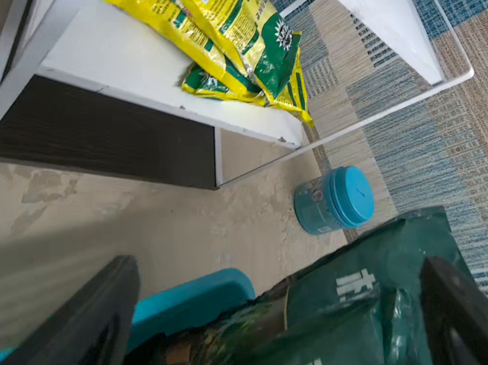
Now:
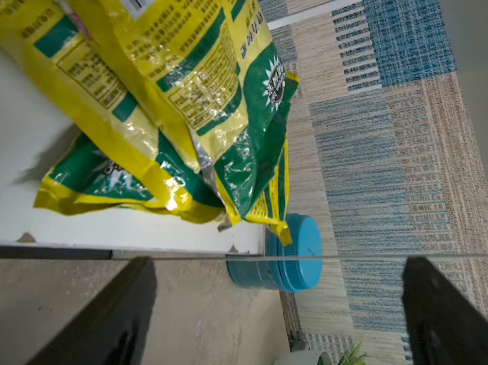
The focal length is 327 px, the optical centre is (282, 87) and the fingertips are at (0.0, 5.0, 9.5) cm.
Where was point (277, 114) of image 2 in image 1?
[289, 52]
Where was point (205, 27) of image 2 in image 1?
[234, 4]
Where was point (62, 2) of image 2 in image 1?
[180, 4]
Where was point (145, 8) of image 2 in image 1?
out of view
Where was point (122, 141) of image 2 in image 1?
[210, 61]
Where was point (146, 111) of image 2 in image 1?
[217, 46]
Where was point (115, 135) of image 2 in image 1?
[206, 58]
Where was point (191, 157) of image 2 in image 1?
[241, 67]
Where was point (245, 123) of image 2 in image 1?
[263, 47]
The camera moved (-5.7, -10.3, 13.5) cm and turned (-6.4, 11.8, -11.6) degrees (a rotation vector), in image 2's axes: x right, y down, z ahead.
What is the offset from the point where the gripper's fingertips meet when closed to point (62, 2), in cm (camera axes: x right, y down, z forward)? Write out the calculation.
Same point in image 1: (180, 4)
Lens distortion: small, but non-square pixels can throw off triangulation
Depth ≈ 10.5 cm
Right of the camera = (x - centre x) * depth / focal length = (62 - 282) * 10.5 / 327 = -7.1 cm
Down from the camera = (y - centre y) * depth / focal length = (2 - 87) * 10.5 / 327 = -2.7 cm
From the fingertips = (right, down, depth) - fingertips = (-7.1, -2.7, 10.5) - (0.0, 5.0, 9.5) = (-7.1, -7.7, 1.0) cm
Between the fingers? no
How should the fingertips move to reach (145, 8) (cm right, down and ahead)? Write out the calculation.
Same point in image 1: out of view, so can't triangulate
Depth ≈ 11.5 cm
Right of the camera ≈ -4.8 cm
Down from the camera ≈ -2.6 cm
From the fingertips = (right, down, depth) - fingertips = (-4.8, -2.6, 11.5) - (0.0, 5.0, 9.5) = (-4.8, -7.6, 2.0) cm
Between the fingers? no
